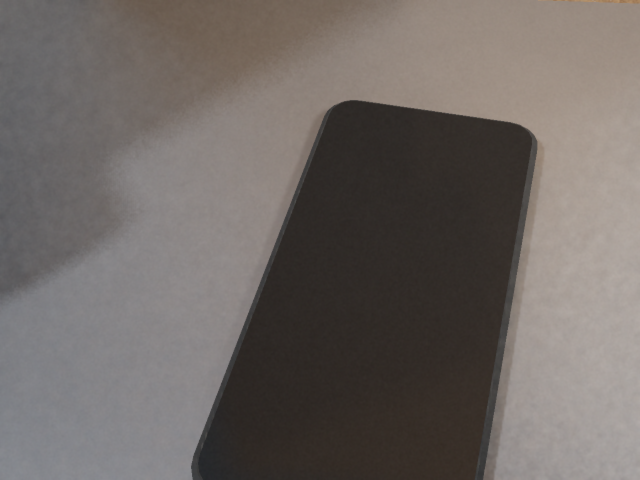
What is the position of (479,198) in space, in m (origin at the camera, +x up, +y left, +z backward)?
(0.013, -0.049, -0.271)

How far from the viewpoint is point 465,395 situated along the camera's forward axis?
228 mm

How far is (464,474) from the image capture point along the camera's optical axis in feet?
0.705

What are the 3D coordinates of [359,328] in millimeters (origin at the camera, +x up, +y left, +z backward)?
(-24, -11, -243)

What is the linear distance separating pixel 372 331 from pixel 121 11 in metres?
0.186

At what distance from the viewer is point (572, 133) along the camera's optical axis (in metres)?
0.298

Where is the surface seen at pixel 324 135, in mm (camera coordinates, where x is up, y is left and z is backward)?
(34, -1, -292)

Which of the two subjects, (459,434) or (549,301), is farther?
(549,301)

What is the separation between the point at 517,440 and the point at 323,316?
2.40 inches

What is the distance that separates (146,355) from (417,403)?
7.8 centimetres

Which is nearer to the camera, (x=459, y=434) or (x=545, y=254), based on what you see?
(x=459, y=434)

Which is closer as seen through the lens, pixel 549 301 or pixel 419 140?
pixel 549 301

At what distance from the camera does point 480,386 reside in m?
0.230

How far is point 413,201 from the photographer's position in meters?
0.271

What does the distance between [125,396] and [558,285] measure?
0.127 metres

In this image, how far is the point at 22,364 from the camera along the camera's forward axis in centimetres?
25.1

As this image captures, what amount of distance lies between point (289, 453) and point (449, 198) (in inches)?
3.76

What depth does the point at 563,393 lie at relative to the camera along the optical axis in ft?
0.776

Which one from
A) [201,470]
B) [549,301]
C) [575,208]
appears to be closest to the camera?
[201,470]

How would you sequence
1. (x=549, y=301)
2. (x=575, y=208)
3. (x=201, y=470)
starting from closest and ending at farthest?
(x=201, y=470) < (x=549, y=301) < (x=575, y=208)

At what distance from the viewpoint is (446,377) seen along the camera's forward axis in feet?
0.761

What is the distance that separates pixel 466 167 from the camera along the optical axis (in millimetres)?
279

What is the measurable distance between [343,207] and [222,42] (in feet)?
0.339
